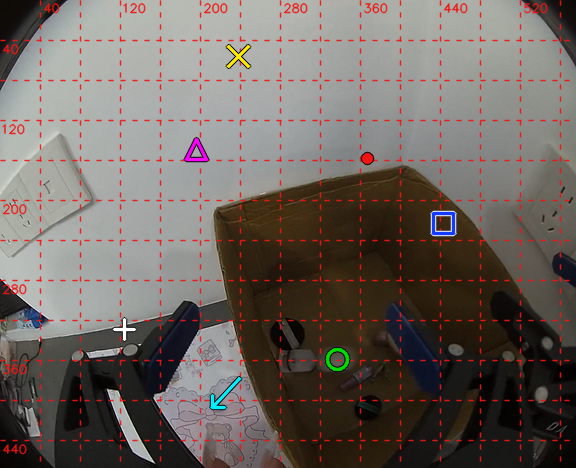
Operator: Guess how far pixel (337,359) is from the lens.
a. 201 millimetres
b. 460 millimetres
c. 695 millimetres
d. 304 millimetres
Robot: d
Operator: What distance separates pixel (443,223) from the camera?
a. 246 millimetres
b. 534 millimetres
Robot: a
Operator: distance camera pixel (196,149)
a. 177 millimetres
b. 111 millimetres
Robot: a
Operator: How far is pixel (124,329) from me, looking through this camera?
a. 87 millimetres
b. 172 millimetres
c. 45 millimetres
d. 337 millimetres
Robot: d
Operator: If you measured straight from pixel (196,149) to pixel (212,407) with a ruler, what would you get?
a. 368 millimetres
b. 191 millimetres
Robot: a
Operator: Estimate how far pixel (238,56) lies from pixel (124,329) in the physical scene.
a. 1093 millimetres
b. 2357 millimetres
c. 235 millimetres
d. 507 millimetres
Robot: d
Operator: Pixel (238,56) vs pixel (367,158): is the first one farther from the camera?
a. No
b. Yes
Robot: a
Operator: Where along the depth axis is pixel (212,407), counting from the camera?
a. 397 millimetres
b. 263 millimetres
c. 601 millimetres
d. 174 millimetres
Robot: b
